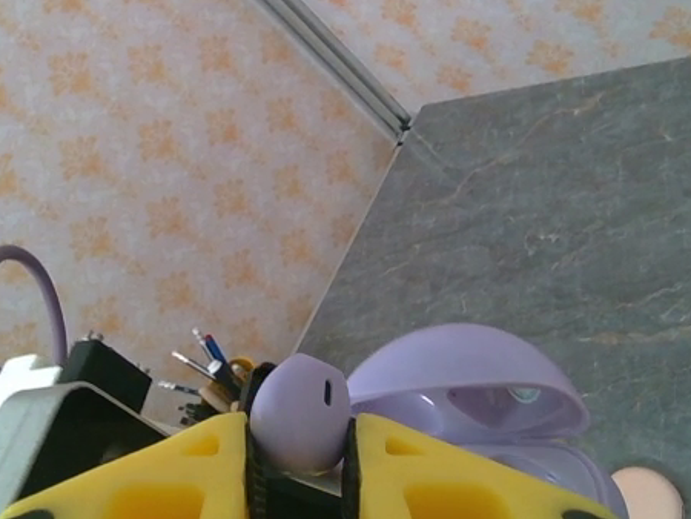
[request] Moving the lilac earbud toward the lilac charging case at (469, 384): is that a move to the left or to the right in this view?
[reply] right
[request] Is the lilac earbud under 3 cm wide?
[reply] Yes.
